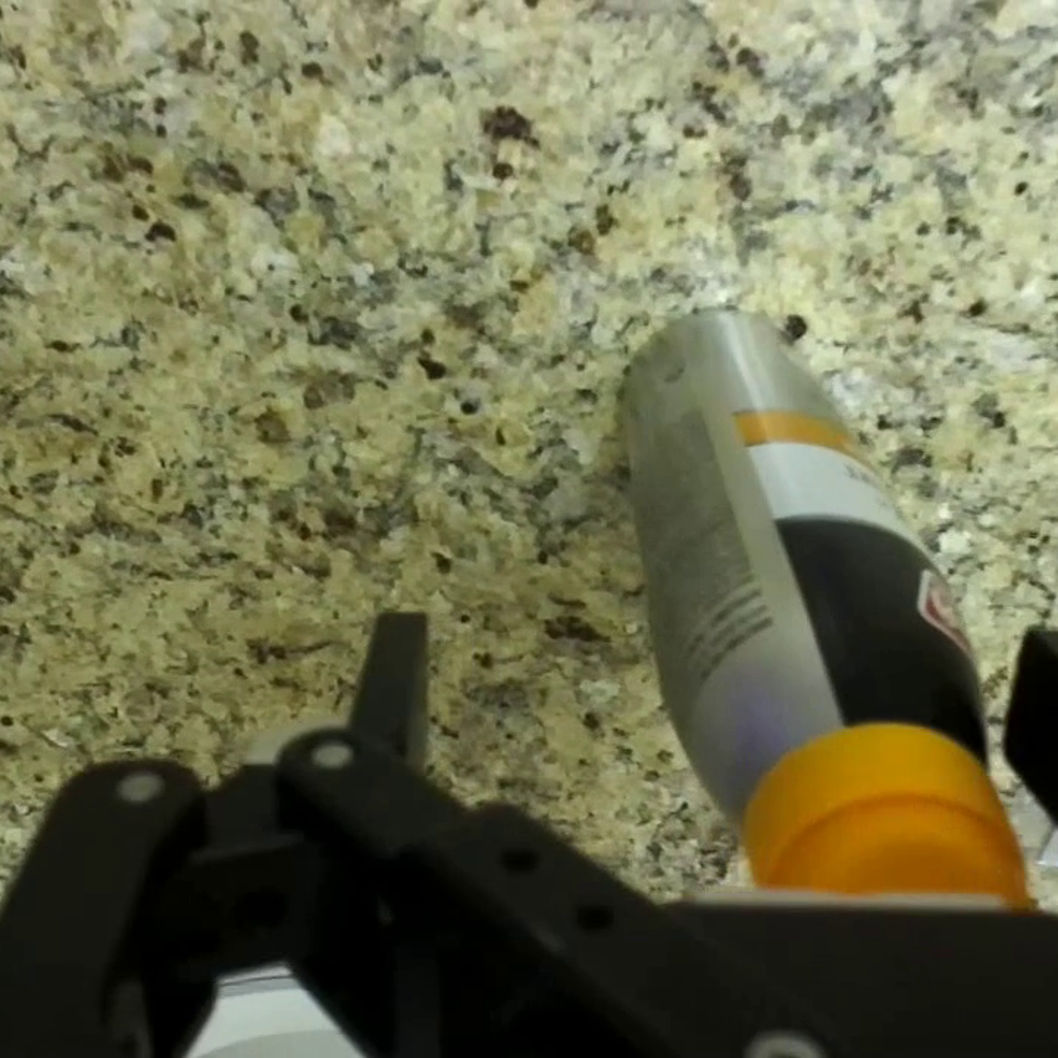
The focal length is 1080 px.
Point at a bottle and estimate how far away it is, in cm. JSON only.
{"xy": [814, 659], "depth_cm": 15.9}
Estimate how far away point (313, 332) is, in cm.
29.5
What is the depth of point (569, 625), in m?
0.334
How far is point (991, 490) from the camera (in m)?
0.307
